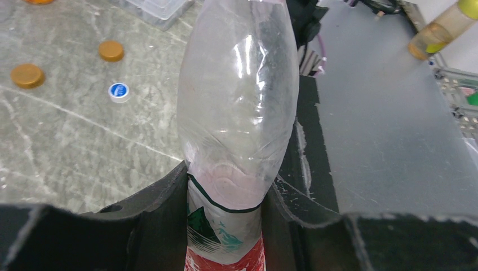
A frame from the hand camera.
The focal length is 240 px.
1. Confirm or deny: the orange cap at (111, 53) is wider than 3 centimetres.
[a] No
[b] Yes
[b] Yes
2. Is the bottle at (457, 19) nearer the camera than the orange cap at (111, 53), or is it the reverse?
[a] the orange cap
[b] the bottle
[a] the orange cap
